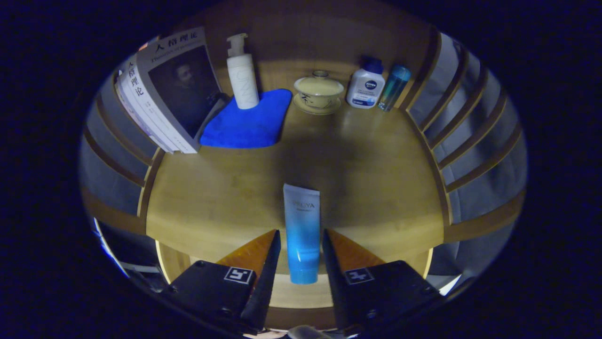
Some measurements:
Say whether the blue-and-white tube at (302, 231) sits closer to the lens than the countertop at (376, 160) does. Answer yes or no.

Yes.

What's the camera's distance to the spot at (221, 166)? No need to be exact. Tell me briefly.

It's 8 inches away.

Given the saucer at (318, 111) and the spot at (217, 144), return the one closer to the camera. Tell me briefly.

Should be the spot at (217, 144).

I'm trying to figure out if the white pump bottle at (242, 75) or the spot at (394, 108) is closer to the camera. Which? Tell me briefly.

The nearer one is the white pump bottle at (242, 75).

